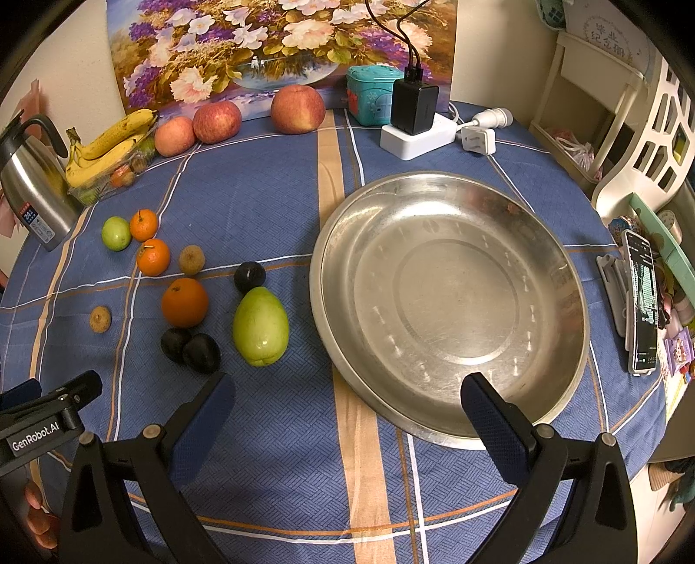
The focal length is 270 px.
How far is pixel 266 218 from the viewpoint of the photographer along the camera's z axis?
0.240 meters

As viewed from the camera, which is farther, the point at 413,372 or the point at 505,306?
the point at 505,306

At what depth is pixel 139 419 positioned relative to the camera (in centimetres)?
15.2

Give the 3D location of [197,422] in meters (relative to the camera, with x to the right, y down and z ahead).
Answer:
(-0.048, 0.040, 0.069)

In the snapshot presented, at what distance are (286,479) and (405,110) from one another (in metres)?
0.366

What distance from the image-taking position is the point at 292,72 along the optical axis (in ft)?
0.995

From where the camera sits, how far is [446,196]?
235 millimetres

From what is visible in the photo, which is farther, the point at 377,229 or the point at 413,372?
the point at 377,229

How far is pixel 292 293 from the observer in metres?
0.204

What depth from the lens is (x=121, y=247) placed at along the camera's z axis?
22.4cm

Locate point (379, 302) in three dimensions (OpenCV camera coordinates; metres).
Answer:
(0.025, 0.003, 0.201)

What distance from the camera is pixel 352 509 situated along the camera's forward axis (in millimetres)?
131

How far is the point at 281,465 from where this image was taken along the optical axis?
0.146 meters

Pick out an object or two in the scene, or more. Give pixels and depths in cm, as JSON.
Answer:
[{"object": "plums", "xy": [191, 349], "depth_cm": 16.3}, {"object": "green mango", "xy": [260, 327], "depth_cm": 15.9}, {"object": "empty dish", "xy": [447, 304], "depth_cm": 20.1}]

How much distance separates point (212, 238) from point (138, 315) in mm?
106

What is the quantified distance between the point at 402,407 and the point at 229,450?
0.121m

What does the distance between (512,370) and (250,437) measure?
20.0cm

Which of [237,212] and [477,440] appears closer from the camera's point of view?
[477,440]
